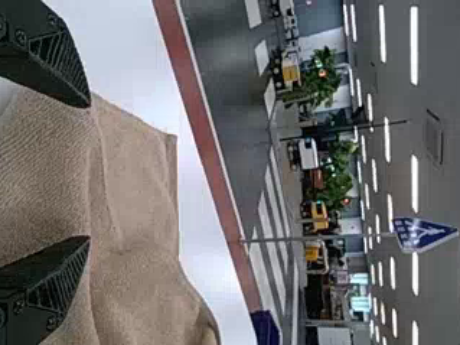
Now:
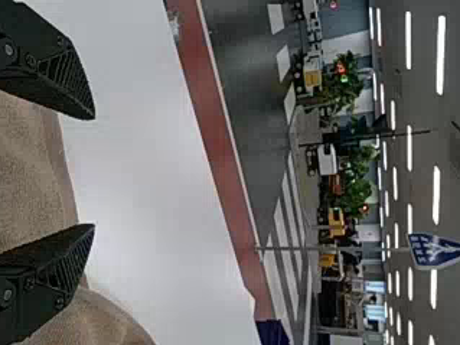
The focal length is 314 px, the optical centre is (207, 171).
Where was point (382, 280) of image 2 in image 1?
[366, 272]
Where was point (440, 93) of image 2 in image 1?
[415, 83]
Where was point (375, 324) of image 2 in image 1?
[360, 315]
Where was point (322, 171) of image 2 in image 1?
[304, 165]
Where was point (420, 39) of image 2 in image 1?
[393, 32]
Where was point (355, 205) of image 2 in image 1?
[337, 198]
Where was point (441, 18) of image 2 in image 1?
[413, 9]
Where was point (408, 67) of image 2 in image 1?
[383, 60]
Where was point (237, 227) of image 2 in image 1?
[221, 220]
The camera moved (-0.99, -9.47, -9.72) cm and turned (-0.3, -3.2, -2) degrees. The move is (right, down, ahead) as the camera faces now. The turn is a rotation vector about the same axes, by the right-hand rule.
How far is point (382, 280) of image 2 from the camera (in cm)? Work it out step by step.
In image 1: (366, 272)
Lens distortion: small
Without the rotation = (366, 272) rotated by (0.3, 3.2, 2) degrees = (385, 279)
Disparity in x = 385 - 382 = 3 px, too small to triangulate
Depth by eye ≈ 982.3 cm
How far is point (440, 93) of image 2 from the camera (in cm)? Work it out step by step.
In image 1: (415, 83)
Lens distortion: small
Without the rotation = (415, 83) rotated by (0.3, 3.2, 2) degrees = (445, 86)
Disparity in y = 86 - 93 = -7 px, too small to triangulate
Depth by eye ≈ 532.2 cm
